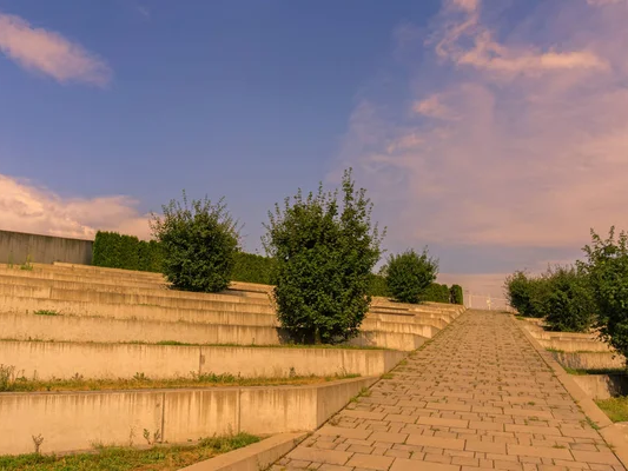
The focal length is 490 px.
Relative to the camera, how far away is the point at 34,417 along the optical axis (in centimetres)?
501

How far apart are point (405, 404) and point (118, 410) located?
15.0 ft

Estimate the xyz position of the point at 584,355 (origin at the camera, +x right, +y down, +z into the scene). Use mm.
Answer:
(8103, 3582, 14592)

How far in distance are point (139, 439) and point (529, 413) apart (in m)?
5.76

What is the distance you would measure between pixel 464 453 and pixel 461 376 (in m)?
5.12

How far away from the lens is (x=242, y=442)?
5.56 m

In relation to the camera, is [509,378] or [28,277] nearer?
[509,378]

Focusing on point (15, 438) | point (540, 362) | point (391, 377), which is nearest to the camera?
point (15, 438)

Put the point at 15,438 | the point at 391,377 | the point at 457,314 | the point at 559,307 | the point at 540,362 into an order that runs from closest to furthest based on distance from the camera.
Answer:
the point at 15,438 < the point at 391,377 < the point at 540,362 < the point at 559,307 < the point at 457,314

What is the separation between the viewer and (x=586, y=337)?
64.6 ft

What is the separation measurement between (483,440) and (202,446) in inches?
137

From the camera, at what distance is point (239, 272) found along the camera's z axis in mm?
28983

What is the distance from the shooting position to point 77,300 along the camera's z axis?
10621 mm

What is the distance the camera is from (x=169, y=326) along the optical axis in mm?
9341

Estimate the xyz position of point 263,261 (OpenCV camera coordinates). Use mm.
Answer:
(-3094, 1628, 29691)

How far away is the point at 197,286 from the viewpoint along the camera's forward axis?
16391 mm

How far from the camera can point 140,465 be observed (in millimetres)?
4755

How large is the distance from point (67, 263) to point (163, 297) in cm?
1382

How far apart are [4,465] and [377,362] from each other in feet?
22.7

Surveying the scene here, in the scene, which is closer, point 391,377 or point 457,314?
point 391,377

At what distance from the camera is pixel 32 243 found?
75.2ft

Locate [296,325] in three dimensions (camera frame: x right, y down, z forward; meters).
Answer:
(-0.41, 2.08, 11.23)

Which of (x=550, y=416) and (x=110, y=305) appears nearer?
(x=550, y=416)
